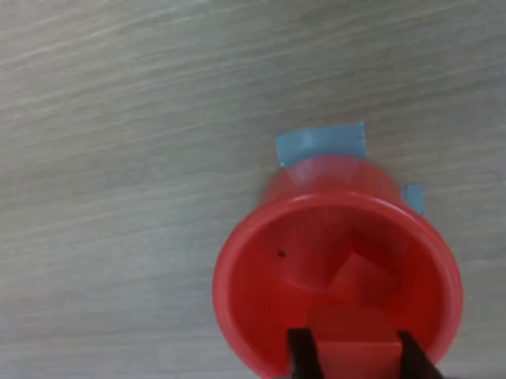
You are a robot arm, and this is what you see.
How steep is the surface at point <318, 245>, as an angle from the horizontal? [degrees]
4

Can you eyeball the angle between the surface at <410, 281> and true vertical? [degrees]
8

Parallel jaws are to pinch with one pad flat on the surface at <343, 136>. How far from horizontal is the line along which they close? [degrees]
89

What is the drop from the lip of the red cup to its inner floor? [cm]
7.1

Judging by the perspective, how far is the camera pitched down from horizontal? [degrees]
67

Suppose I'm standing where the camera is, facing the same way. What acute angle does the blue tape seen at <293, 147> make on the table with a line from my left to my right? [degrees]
9

